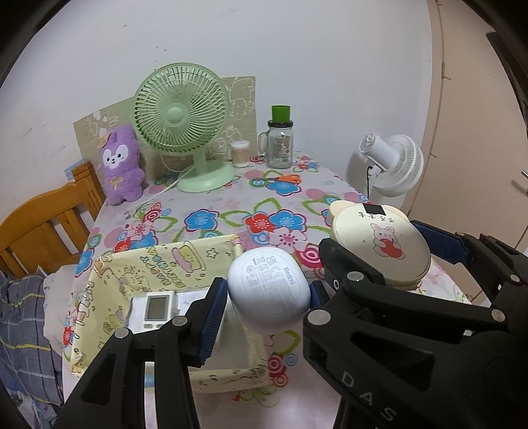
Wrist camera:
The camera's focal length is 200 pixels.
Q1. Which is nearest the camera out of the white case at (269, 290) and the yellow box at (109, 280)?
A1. white case

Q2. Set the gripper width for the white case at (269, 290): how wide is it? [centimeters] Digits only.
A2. 4.3

